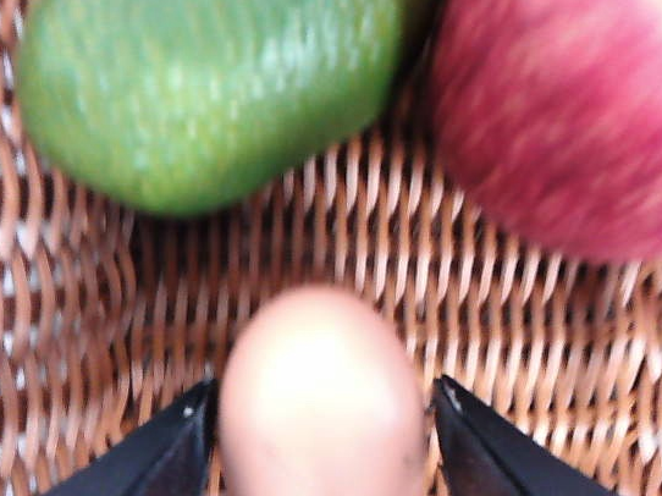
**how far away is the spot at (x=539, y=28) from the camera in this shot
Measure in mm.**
Roughly 75 millimetres

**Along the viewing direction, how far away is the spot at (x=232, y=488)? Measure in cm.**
Roughly 10.4 centimetres

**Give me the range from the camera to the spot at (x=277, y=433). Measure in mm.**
Roughly 98 millimetres

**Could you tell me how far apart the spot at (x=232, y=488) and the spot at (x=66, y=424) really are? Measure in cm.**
Roughly 4.5 centimetres

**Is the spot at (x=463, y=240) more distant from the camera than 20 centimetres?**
No

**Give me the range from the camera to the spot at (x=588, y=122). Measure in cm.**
Roughly 7.5 centimetres

